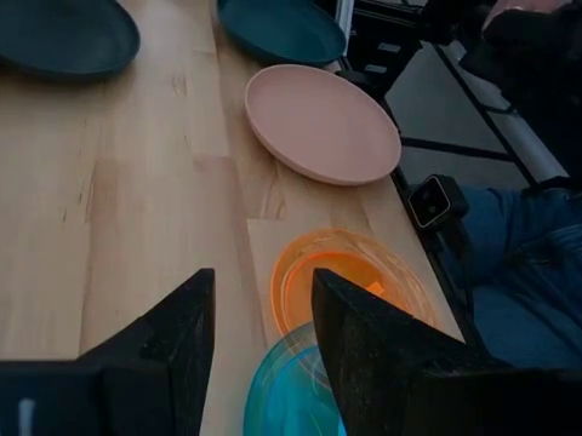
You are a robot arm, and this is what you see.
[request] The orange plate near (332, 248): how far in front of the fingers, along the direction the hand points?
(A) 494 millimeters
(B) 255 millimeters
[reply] (B)
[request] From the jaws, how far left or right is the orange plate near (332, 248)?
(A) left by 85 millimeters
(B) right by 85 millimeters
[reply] (B)
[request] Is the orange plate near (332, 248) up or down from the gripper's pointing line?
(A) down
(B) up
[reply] (A)
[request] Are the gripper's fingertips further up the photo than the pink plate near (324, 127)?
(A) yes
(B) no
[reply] (B)
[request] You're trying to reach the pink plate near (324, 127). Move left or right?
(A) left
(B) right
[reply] (B)
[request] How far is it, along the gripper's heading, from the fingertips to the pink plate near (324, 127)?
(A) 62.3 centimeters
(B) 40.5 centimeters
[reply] (B)
